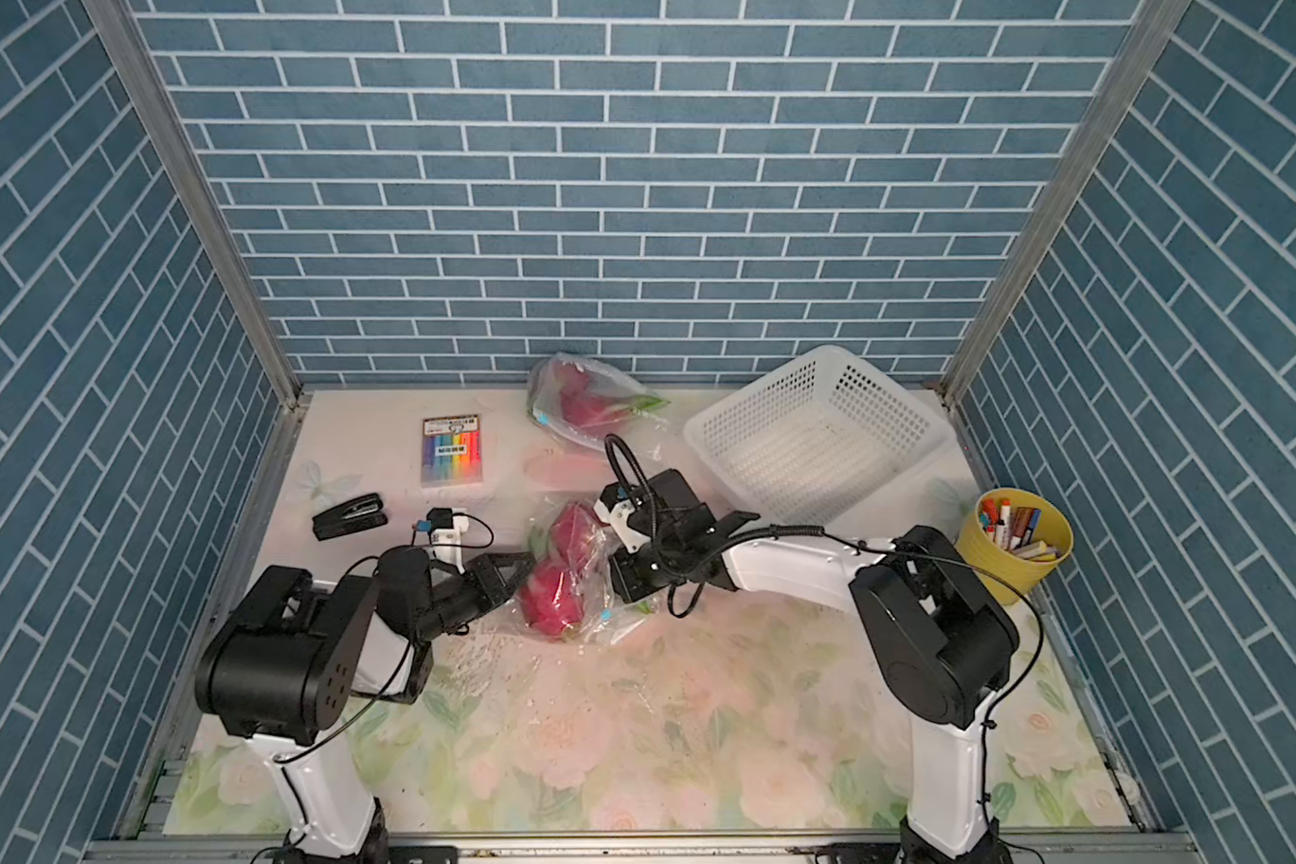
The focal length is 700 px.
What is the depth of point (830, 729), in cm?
86.4
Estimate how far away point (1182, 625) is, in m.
0.790
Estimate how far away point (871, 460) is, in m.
1.135
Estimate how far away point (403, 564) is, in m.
0.776
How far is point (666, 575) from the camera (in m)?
0.835
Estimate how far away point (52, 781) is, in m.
0.720
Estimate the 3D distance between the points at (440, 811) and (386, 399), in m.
0.685
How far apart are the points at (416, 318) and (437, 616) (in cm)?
54.7
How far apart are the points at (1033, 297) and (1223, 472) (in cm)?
41.8
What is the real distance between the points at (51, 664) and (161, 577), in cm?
19.5
